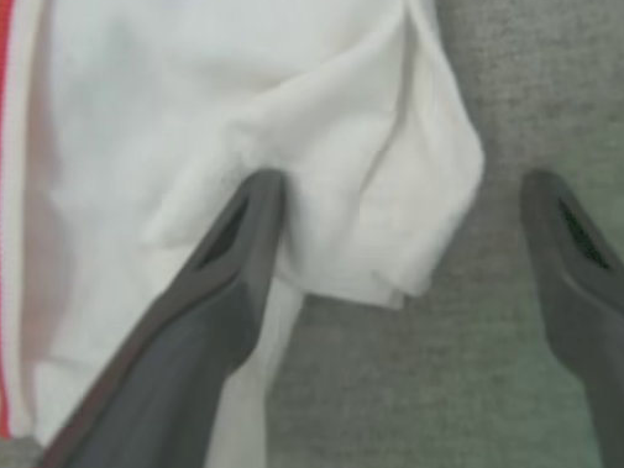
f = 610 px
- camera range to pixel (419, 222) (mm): 94
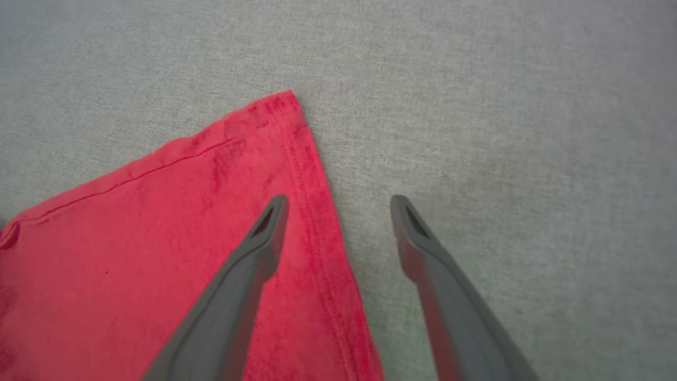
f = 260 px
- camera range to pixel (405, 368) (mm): 116
